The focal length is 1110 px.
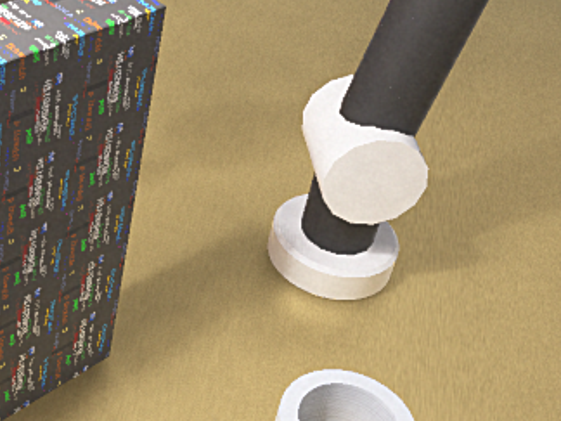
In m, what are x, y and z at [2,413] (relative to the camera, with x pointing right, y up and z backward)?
(-0.204, -0.149, -0.809)

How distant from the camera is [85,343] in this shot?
84.7 centimetres

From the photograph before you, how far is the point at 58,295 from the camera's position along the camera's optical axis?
78.0 cm

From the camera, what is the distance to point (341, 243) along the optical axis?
3.231 ft

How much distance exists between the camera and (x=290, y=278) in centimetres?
99.7

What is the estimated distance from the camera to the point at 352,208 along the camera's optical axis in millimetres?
941

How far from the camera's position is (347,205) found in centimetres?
93.8

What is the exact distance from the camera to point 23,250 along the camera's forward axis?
2.356 feet

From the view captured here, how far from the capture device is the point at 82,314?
0.819 meters

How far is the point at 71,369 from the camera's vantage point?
0.853m
